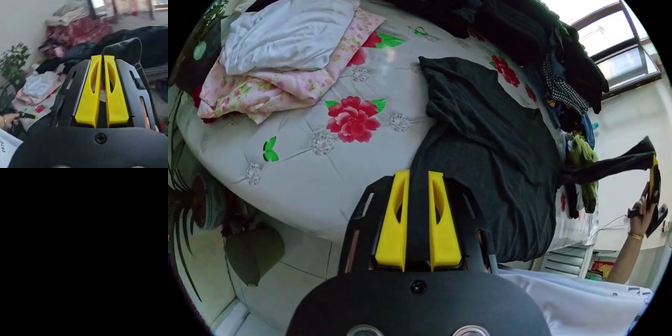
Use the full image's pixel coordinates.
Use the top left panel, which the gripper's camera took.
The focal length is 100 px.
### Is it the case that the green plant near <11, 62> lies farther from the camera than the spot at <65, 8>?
no

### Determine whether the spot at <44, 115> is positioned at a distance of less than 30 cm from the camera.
no

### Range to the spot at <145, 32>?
about 47.8 cm

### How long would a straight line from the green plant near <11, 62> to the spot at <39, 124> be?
about 78.9 cm

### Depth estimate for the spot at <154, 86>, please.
about 53.9 cm

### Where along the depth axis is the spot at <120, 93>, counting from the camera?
about 7.5 cm

